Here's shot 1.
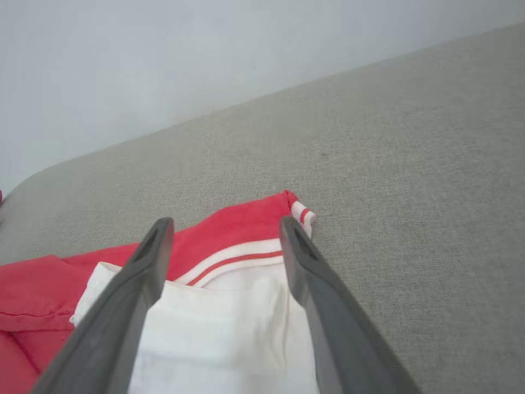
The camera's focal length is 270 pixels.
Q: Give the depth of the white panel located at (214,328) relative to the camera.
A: Looks like 0.15 m.
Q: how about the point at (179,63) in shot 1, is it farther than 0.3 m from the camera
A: Yes.
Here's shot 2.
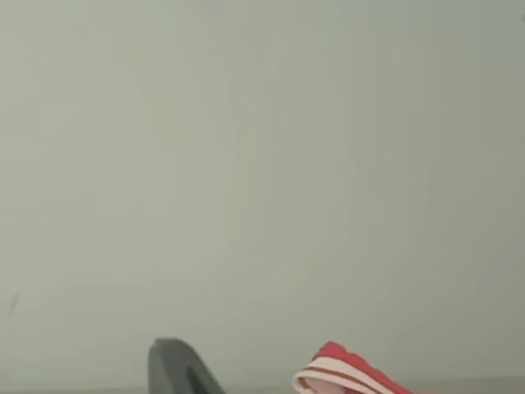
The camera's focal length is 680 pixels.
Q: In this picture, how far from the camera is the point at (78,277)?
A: It's roughly 0.52 m from the lens.
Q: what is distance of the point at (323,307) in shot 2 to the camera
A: 0.56 m.
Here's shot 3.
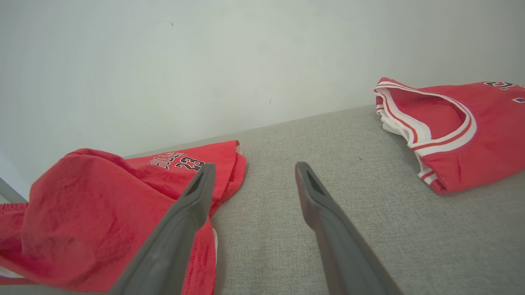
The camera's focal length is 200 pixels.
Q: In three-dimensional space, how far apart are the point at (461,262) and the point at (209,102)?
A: Looks like 0.54 m.
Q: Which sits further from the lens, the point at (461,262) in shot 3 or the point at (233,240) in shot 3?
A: The farther one is the point at (233,240) in shot 3.
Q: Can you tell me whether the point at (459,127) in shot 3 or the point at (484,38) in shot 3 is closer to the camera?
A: The point at (459,127) in shot 3.
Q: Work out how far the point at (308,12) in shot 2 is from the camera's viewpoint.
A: The depth is 0.49 m.
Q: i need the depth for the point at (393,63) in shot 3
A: It's about 0.45 m away.
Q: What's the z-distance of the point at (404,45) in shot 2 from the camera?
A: About 0.51 m.
